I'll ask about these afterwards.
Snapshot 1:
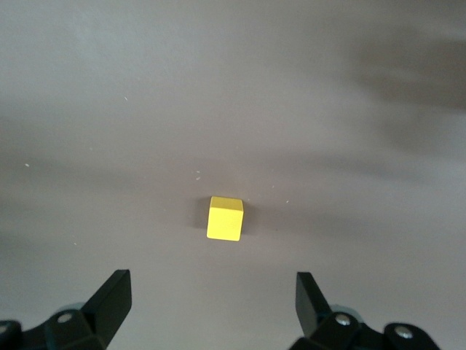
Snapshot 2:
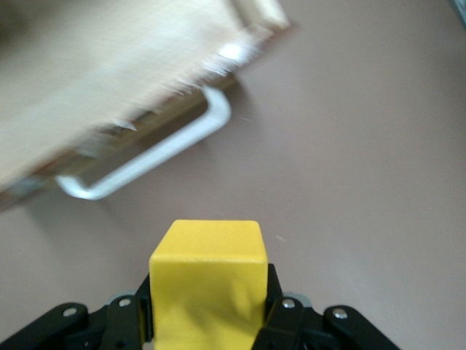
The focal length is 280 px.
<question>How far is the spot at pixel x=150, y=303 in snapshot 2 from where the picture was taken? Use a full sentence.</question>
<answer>Relative to the camera, the spot at pixel x=150, y=303 in snapshot 2 sits at a depth of 12.3 centimetres.</answer>
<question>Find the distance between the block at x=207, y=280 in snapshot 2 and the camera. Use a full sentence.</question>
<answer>The depth at the block at x=207, y=280 in snapshot 2 is 11.8 centimetres.</answer>
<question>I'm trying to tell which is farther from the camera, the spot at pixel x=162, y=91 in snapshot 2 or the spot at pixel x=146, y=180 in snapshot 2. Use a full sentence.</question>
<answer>Of the spot at pixel x=162, y=91 in snapshot 2 and the spot at pixel x=146, y=180 in snapshot 2, the one with the larger depth is the spot at pixel x=146, y=180 in snapshot 2.</answer>
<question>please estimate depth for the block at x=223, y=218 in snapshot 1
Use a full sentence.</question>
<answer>Looking through the camera, the block at x=223, y=218 in snapshot 1 is about 41.2 centimetres away.</answer>
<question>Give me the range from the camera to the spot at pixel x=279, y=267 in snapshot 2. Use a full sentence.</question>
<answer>The camera is separated from the spot at pixel x=279, y=267 in snapshot 2 by 43.7 centimetres.</answer>
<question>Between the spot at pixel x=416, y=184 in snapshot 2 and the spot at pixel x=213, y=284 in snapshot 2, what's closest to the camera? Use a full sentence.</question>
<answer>Measured from the camera, the closer of the spot at pixel x=416, y=184 in snapshot 2 and the spot at pixel x=213, y=284 in snapshot 2 is the spot at pixel x=213, y=284 in snapshot 2.</answer>
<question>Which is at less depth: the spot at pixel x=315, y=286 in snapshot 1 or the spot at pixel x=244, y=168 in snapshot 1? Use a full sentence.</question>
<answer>From the camera's viewpoint, the closer of the spot at pixel x=315, y=286 in snapshot 1 and the spot at pixel x=244, y=168 in snapshot 1 is the spot at pixel x=315, y=286 in snapshot 1.</answer>
